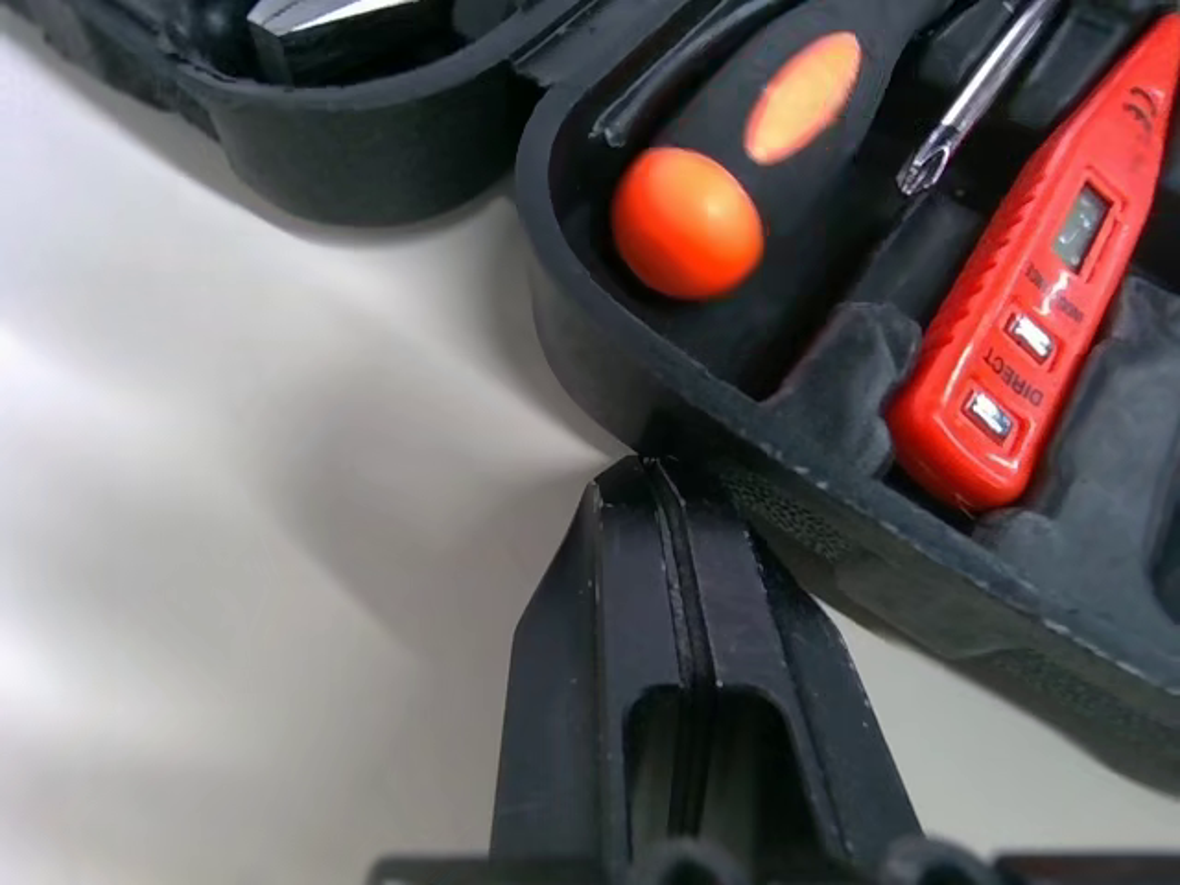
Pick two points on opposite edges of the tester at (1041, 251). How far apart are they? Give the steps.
Actual size: about 2.0 cm
Opposite edges: (988, 225), (1117, 288)
Size in pixels = sqrt((1117 - 988)^2 + (288 - 225)^2) = 144 px
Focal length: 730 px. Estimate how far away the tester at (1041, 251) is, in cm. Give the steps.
Depth = focal length * actual size / size in pixels = 730 * 2.0 / 144 = 10.1 cm
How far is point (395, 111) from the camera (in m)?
0.090
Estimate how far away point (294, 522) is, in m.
0.095
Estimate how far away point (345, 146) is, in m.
0.092
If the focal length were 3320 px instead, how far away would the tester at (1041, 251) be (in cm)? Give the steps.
Depth = focal length * actual size / size in pixels = 3320 * 2.0 / 144 = 46.1 cm
